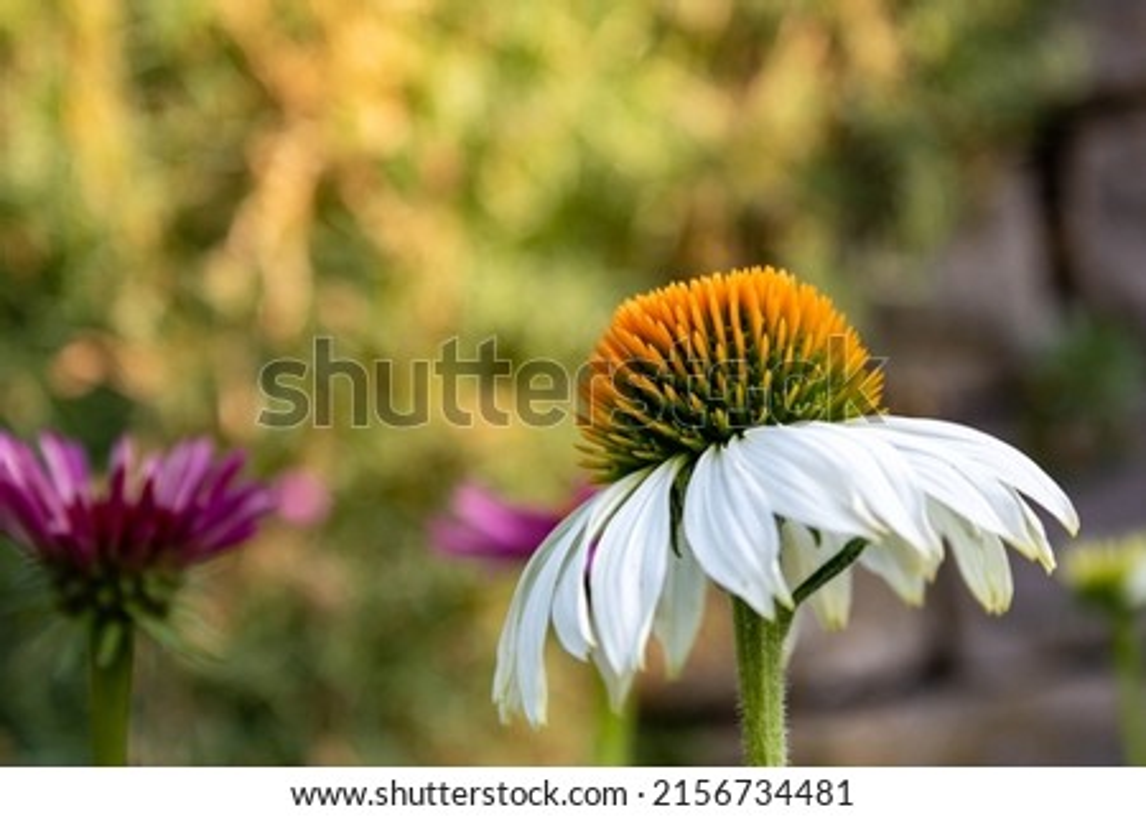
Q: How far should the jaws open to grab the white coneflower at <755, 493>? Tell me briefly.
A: Around 6.1 centimeters, I'd say.
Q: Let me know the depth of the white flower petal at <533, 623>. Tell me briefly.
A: Roughly 30.9 centimeters from the viewpoint.
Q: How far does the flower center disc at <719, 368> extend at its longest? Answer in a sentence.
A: It's about 3.6 centimeters long.
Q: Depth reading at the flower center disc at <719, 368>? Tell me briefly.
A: Around 34.3 centimeters.
